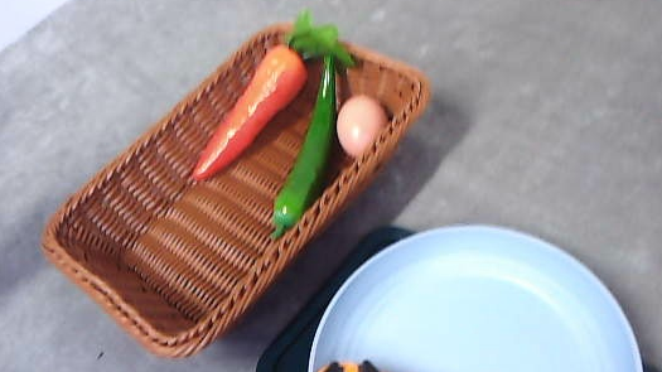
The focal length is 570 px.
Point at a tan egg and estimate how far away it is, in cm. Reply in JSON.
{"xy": [362, 126], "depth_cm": 46.2}
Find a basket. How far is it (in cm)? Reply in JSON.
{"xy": [175, 245], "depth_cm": 48.6}
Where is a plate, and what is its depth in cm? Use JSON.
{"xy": [502, 320], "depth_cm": 38.9}
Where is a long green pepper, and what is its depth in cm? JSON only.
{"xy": [309, 155], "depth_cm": 46.6}
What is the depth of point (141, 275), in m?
0.47
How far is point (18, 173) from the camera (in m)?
0.60
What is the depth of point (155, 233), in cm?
49.9
